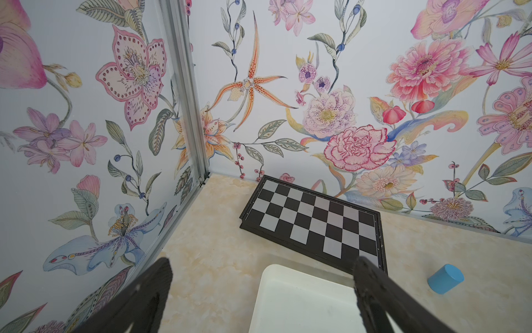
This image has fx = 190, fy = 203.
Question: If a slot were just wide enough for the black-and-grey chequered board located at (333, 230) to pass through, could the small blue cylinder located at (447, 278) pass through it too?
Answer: yes

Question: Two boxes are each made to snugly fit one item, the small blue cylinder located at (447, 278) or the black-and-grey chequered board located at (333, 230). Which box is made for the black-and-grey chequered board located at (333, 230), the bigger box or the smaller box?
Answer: the bigger box

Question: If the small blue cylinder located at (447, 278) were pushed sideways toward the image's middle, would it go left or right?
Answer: left

